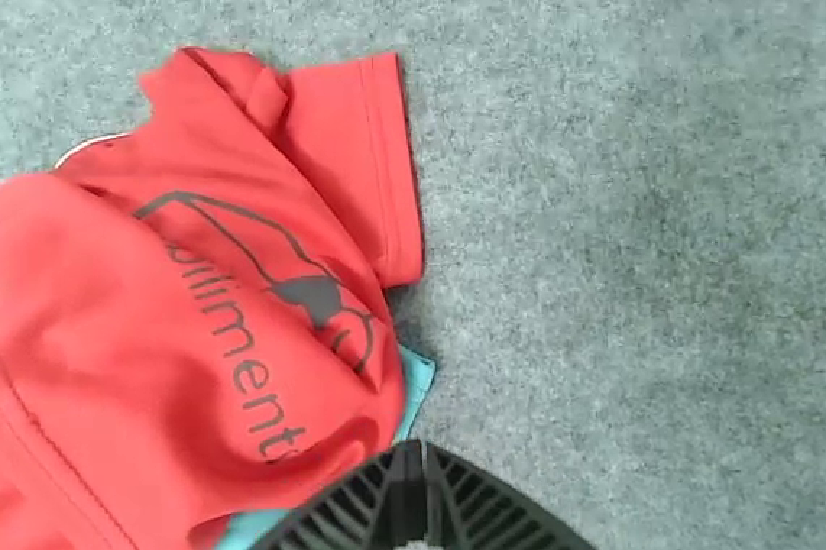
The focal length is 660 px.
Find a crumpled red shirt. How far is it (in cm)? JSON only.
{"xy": [187, 348], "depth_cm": 20.4}
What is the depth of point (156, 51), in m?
0.268
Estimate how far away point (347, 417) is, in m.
0.217
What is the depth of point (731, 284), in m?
0.256
